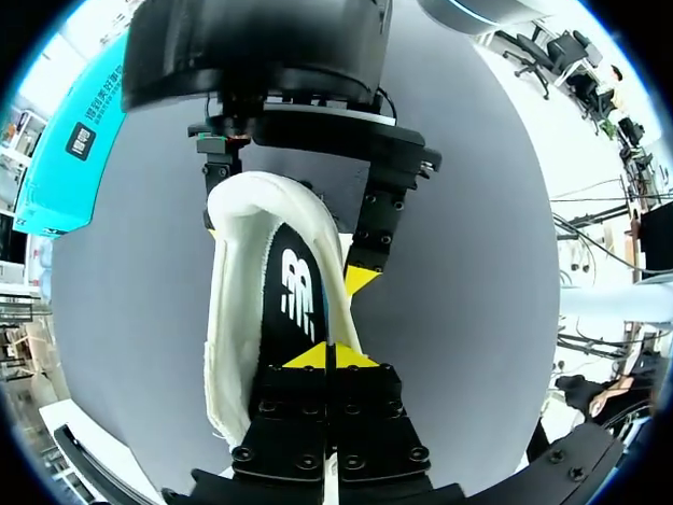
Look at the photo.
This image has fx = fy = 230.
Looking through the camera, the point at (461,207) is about 198 mm away.
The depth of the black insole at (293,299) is 153 mm.
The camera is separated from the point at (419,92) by 218 mm.
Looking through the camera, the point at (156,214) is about 201 mm away.
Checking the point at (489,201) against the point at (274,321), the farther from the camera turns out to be the point at (489,201).
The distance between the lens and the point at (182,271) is 192 mm.
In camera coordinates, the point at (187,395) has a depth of 173 mm.
